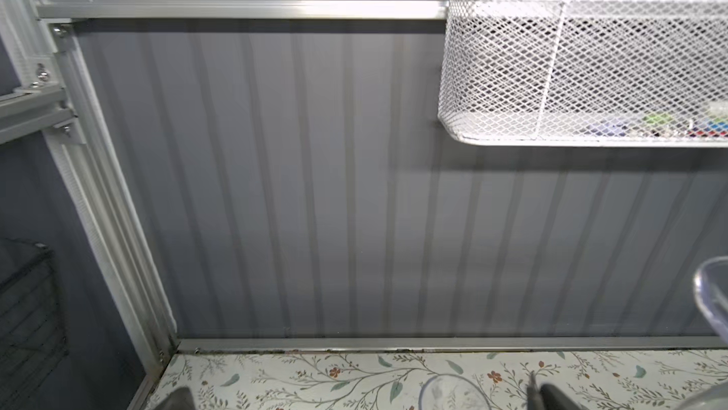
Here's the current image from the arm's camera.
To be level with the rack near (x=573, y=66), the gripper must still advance 22.9 centimeters.
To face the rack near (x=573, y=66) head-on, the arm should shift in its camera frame up.
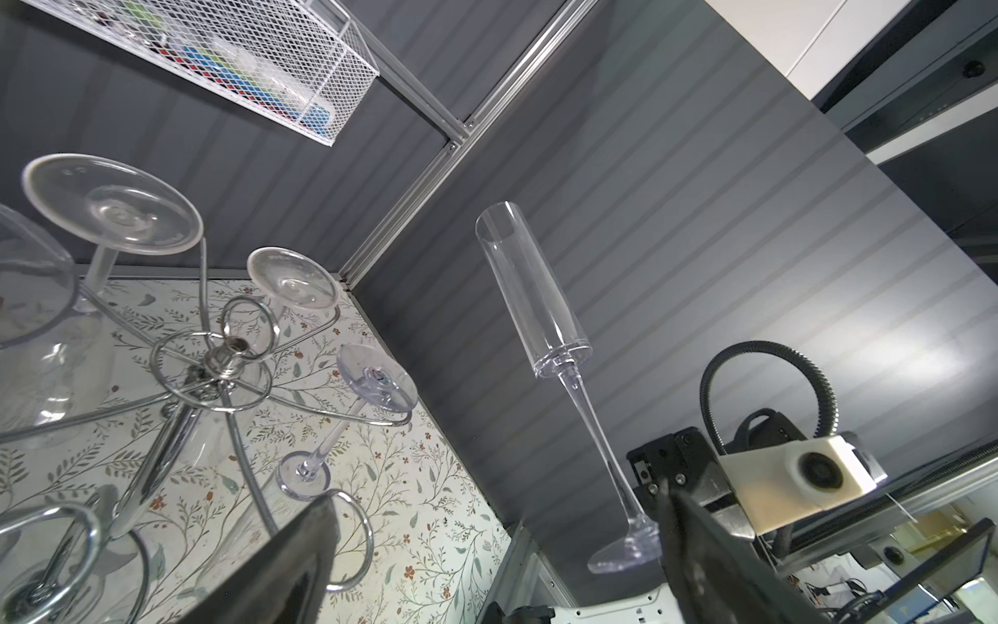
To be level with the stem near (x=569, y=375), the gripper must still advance 13.1 centimeters.
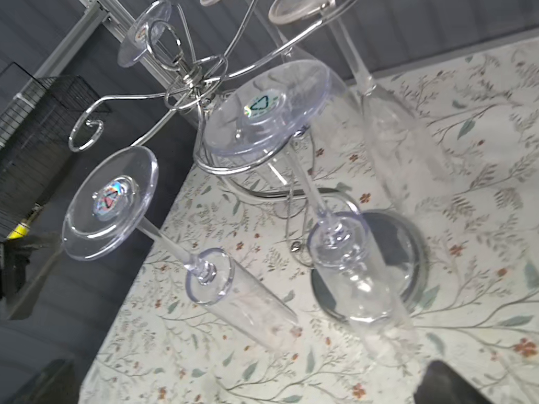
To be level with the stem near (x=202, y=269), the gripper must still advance 15.9 centimeters.
